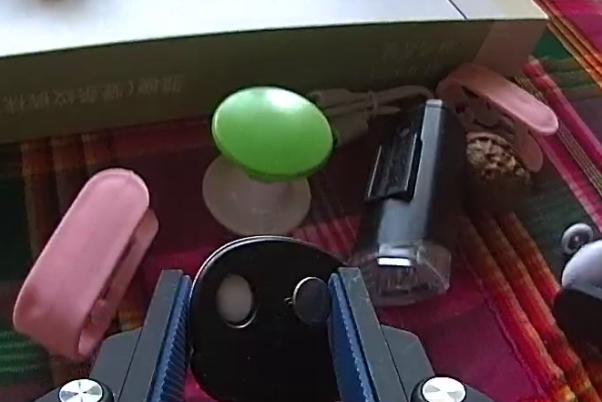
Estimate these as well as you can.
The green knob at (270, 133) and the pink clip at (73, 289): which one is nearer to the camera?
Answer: The nearer one is the pink clip.
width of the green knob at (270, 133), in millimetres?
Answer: I'd estimate 33 mm.
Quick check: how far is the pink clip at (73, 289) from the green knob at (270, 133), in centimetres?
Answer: About 6.6 cm apart.
